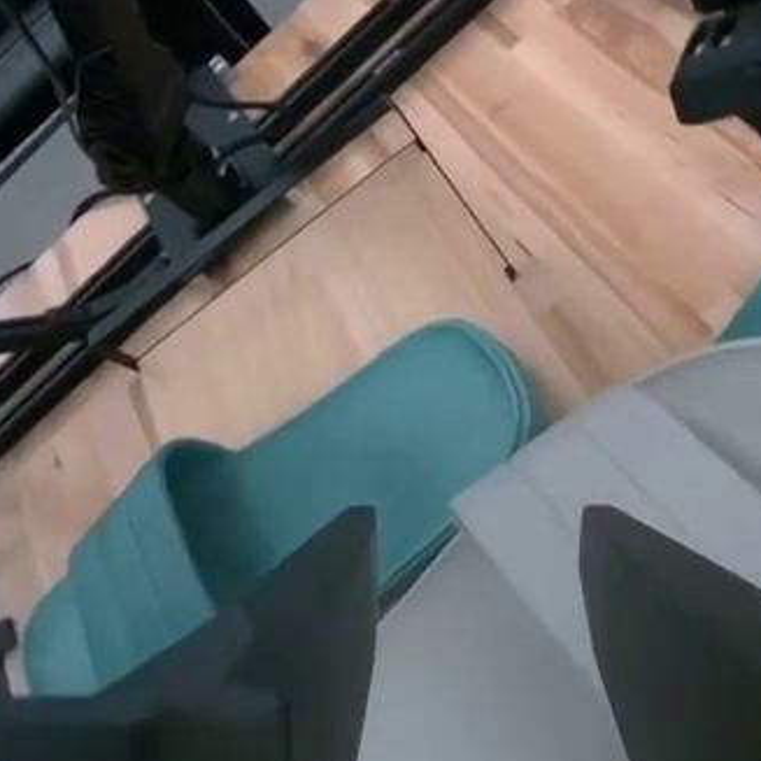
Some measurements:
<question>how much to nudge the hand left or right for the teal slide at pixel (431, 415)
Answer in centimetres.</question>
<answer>Left by 0.5 centimetres</answer>
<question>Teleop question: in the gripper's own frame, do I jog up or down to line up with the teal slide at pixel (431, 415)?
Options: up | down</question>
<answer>down</answer>
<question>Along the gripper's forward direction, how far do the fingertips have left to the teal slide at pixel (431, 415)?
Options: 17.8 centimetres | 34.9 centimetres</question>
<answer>17.8 centimetres</answer>
